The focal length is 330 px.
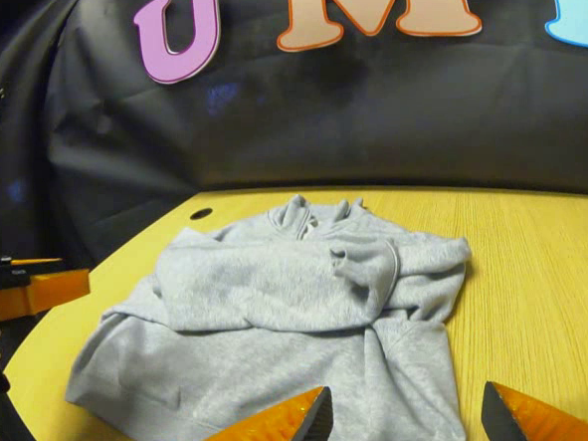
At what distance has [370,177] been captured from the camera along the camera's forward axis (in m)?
0.636

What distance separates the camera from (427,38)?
453mm

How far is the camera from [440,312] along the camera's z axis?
0.268 m

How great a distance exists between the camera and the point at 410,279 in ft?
1.016

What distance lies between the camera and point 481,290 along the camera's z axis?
0.301 metres

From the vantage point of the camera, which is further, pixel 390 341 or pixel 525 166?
pixel 525 166

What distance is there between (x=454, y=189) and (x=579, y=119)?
303 millimetres

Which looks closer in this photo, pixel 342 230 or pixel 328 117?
pixel 342 230

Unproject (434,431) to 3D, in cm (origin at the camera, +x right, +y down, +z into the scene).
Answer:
(8.5, 16.8, 16.2)

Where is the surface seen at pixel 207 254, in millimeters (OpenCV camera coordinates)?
(-106, 42, 375)

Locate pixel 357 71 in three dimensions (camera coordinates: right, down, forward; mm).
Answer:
(93, -318, 534)

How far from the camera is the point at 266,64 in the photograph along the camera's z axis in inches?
22.78

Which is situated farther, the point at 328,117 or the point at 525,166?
the point at 328,117

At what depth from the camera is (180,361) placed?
298 mm

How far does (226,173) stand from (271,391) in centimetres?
61.4

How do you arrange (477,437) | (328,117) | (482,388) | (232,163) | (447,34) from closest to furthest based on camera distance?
(477,437), (482,388), (447,34), (328,117), (232,163)

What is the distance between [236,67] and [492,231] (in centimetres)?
60.2

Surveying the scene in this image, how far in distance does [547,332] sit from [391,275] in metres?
0.173

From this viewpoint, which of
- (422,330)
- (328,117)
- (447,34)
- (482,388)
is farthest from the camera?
(328,117)

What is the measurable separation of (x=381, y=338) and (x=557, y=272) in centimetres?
24.8

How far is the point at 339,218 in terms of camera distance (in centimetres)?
50.5

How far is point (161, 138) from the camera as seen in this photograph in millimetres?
733

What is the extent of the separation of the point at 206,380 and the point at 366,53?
1.986 feet
